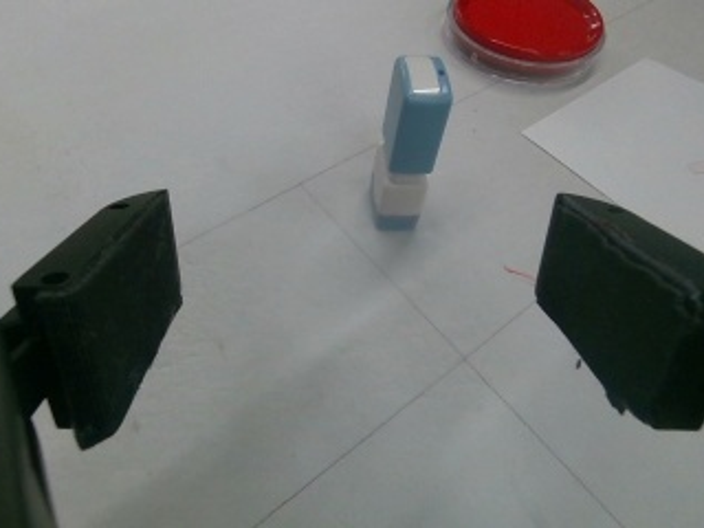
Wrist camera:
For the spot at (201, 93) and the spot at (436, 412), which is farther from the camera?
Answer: The spot at (201, 93).
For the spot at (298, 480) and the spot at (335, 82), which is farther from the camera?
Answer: The spot at (335, 82).
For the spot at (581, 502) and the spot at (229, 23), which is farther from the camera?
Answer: The spot at (229, 23).
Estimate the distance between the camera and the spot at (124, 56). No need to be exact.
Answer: 0.23 meters.
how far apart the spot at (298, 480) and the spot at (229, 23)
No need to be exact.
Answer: 0.23 meters.
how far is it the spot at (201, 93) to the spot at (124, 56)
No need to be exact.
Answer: 0.05 meters.
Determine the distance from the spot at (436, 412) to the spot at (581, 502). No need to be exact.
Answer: 0.05 meters.
